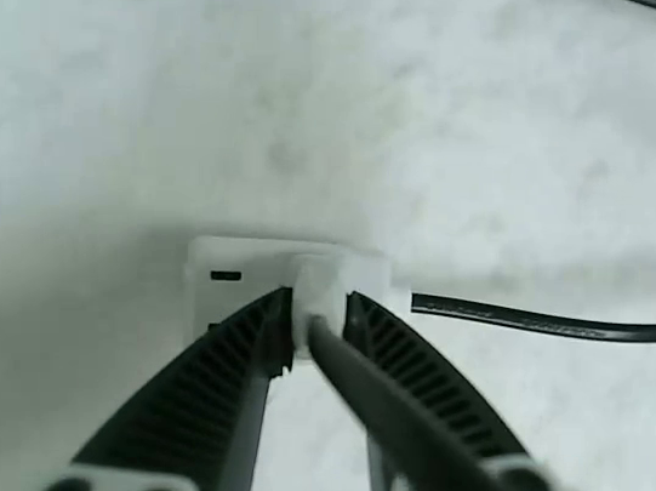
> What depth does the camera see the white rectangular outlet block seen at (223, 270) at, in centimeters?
Approximately 13.9 centimeters
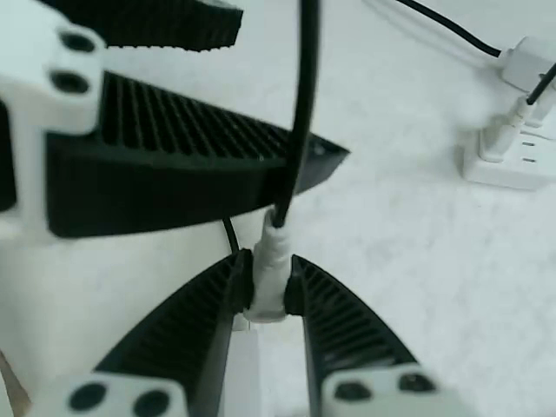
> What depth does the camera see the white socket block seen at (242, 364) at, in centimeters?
Approximately 21.1 centimeters
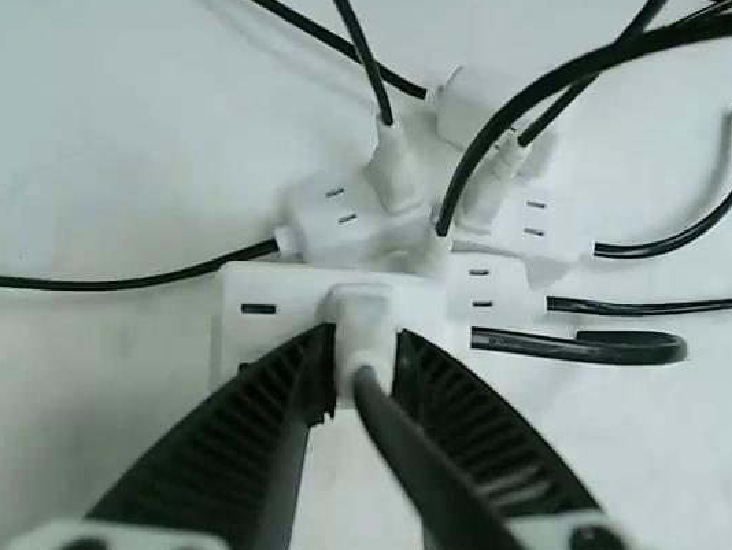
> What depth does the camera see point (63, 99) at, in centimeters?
Approximately 27.0 centimeters
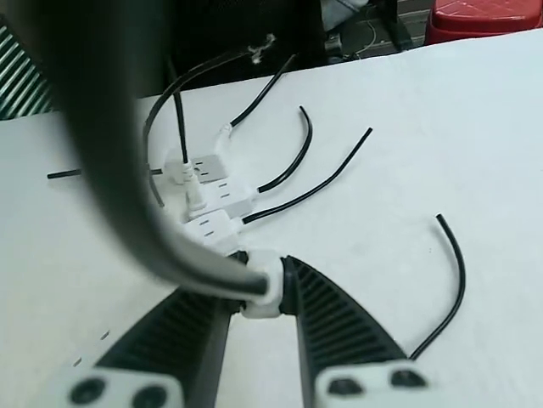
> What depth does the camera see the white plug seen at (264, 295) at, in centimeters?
Approximately 11.7 centimeters
